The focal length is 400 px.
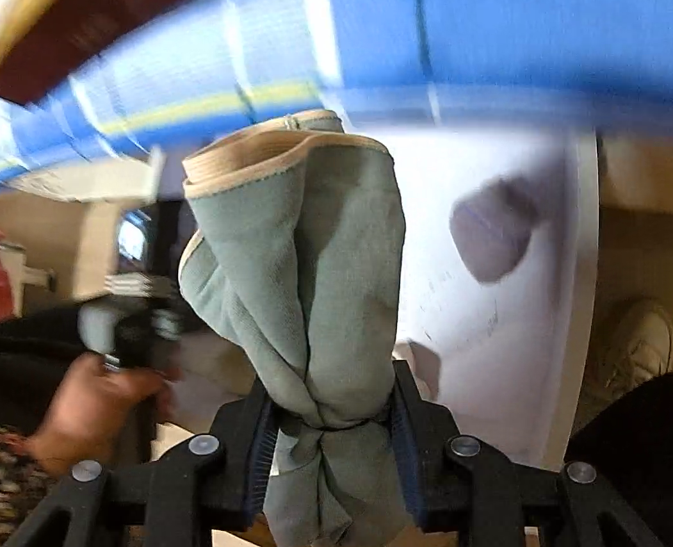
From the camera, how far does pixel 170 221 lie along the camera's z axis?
0.267m

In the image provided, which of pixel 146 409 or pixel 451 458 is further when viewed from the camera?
pixel 146 409

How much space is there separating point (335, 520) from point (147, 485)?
6.0 cm

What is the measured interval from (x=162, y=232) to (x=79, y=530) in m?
0.241

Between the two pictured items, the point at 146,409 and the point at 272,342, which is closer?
the point at 272,342

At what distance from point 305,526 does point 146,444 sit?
23.0cm

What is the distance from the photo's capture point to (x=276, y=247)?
8.5 centimetres

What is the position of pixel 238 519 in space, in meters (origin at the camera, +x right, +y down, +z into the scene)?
(-0.019, 0.047, 0.063)

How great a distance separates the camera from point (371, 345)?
9.6 centimetres

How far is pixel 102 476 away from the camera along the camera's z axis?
2.41 inches

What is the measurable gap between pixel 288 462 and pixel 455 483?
49mm

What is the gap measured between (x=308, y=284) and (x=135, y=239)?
0.730ft

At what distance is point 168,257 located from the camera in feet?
0.870

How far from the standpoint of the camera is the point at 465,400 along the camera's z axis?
12.79 inches

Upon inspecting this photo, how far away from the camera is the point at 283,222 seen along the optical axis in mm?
82

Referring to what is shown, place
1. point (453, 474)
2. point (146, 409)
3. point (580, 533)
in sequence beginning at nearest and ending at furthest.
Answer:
point (580, 533), point (453, 474), point (146, 409)

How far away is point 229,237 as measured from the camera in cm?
8.2

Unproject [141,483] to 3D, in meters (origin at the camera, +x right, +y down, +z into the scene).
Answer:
(-0.039, 0.043, 0.065)

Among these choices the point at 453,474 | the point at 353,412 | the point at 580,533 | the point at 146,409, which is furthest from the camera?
the point at 146,409

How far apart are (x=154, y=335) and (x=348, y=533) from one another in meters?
0.209

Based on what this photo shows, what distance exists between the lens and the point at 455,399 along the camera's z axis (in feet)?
1.081

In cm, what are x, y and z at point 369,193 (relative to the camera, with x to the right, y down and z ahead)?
(0.7, -1.8, 8.7)

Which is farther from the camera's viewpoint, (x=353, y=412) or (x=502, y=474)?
(x=353, y=412)
